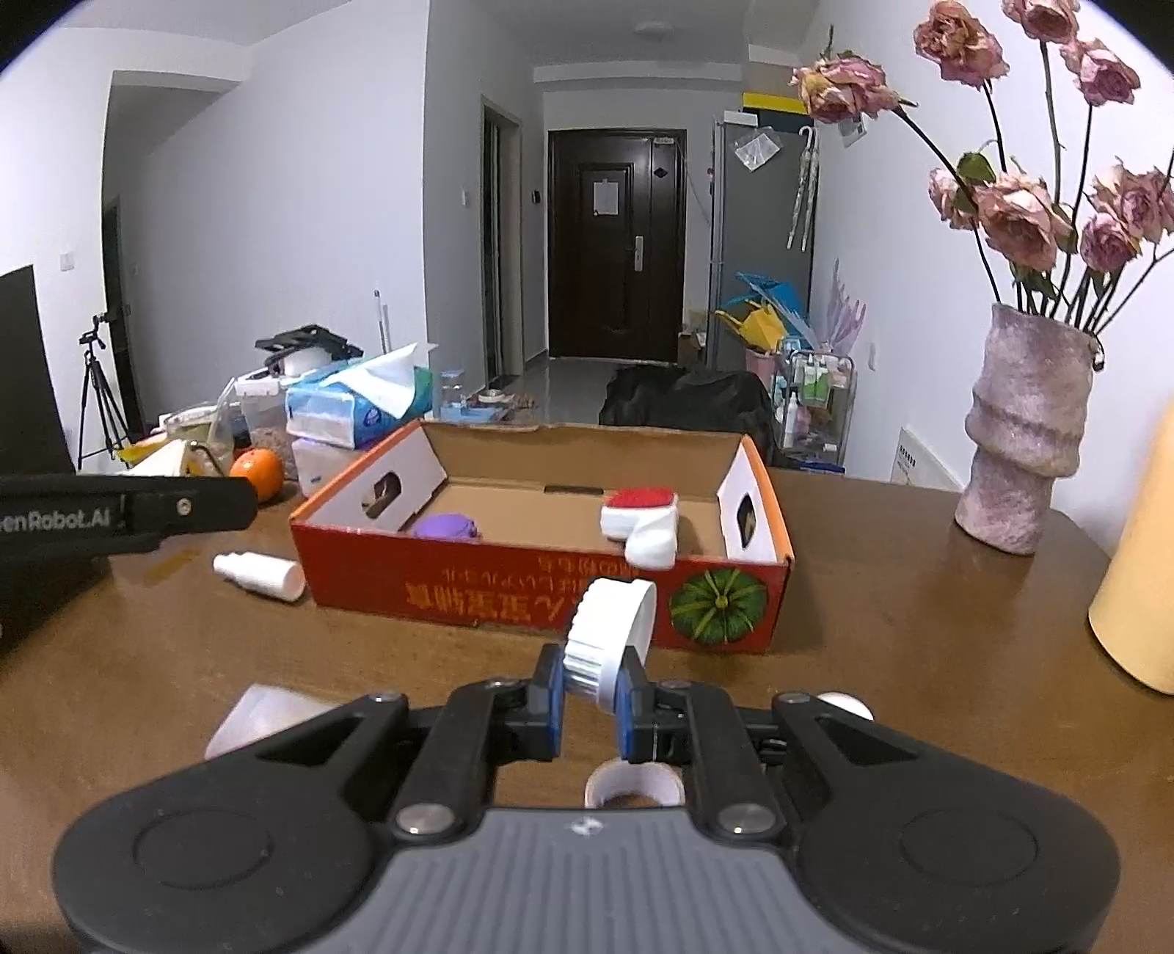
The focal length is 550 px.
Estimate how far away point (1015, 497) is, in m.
0.422
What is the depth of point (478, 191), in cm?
293.0
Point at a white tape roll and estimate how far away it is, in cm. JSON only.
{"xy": [617, 780], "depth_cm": 23.0}
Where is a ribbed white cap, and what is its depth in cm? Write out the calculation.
Pixel: (617, 614)
Endpoints: (591, 699), (627, 582)
Size in the image = √((627 − 591)² + (699 − 582)²) = 122 px
Actual size ≈ 3.2 cm
Depth = focal length × actual size / size in the image = 550 × 3.2 / 122 = 14.4 cm
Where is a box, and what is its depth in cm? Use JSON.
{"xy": [532, 488], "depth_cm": 54.7}
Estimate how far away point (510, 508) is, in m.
0.514
